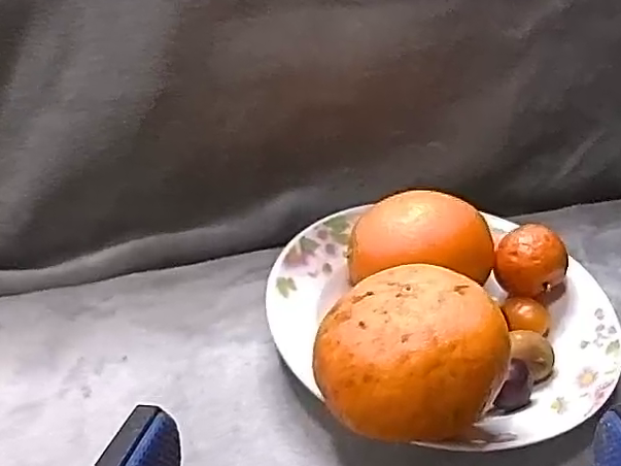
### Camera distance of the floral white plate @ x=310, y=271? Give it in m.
0.325m.

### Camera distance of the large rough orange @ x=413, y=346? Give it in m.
0.205m.

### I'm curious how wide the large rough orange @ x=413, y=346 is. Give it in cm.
6.8cm.

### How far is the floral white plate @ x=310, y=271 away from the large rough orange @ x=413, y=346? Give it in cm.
13.1cm.

